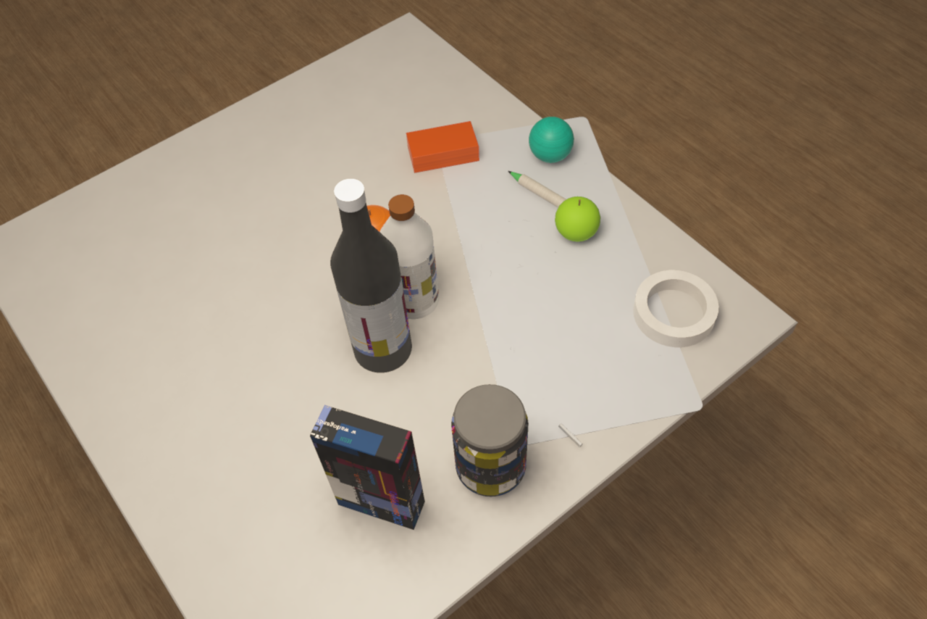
is the box @ 369,466 closer than 20 inches to the camera
Reply YES or NO.
NO.
How far apart are the spot at 644,447 and the bottle @ 413,256 in real space, point to point? Give it in inches. Reply in plain English.
I get 14.0 inches.
Taking depth into account, what's the distance between the box @ 369,466 and the spot at 203,15? Give it in inches. Reply in plain English.
Close to 79.5 inches.
